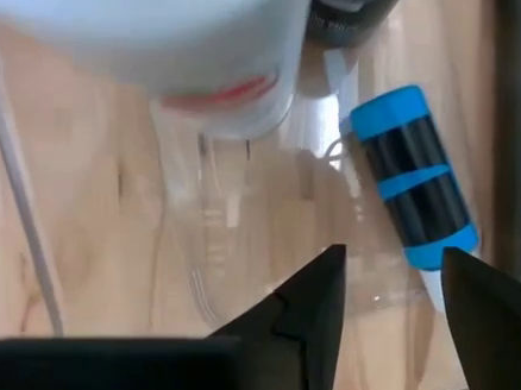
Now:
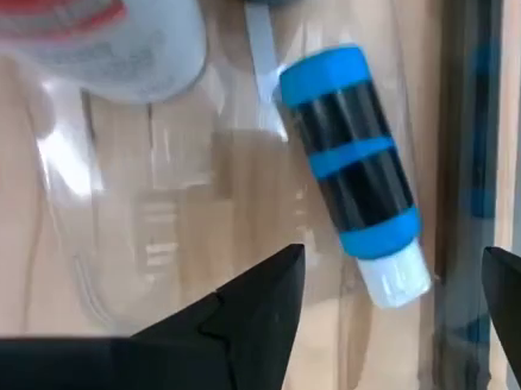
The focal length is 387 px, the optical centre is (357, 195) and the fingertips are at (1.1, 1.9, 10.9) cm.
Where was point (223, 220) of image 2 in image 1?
[307, 230]
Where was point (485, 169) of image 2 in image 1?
out of view
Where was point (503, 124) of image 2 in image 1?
out of view
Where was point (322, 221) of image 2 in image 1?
[389, 237]
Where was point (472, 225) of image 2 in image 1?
out of view
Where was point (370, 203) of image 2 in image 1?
[432, 222]
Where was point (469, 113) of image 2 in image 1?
out of view
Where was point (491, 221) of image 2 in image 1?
out of view
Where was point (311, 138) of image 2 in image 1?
[380, 167]
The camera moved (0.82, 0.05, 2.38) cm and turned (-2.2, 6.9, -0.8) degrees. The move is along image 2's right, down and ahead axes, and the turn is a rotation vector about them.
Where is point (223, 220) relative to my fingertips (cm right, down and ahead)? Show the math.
In image 1: (307, 230)
Lens distortion: small
With the camera's turn undone = (307, 230) rotated by (2.2, -6.9, 0.8) degrees = (258, 215)
Disparity in x = 258 - 223 = 35 px
Pixels from centre = 258 - 357 = -99 px
Depth = (focal length * move right - pixels from centre * move ahead) / disparity = (387 * 0.82 - (-99) * 2.38) / 35 = (317.34 - (-235.62)) / 35 = 552.96 / 35 = 15.8 cm
Right of the camera = (x - centre x) * depth / focal length = (223 - 357) * 15.8 / 387 = -5.5 cm
Down from the camera = (y - centre y) * depth / focal length = (220 - 195) * 15.8 / 387 = 1.0 cm
From the fingertips = (right, down, depth) - fingertips = (-5.5, 1.0, 15.8) - (1.1, 1.9, 10.9) = (-6.6, -0.9, 4.9) cm
Is that point where the fingertips would close? no
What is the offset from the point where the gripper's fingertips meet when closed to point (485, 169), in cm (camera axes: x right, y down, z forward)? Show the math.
In image 1: out of view, so can't triangulate
Depth ≈ 17.9 cm
Right of the camera = (x - centre x) * depth / focal length = (485 - 357) * 17.9 / 387 = 5.9 cm
Down from the camera = (y - centre y) * depth / focal length = (169 - 195) * 17.9 / 387 = -1.2 cm
From the fingertips = (right, down, depth) - fingertips = (5.9, -1.2, 17.9) - (1.1, 1.9, 10.9) = (4.8, -3.1, 7.0) cm
Is that point where the fingertips would close? no
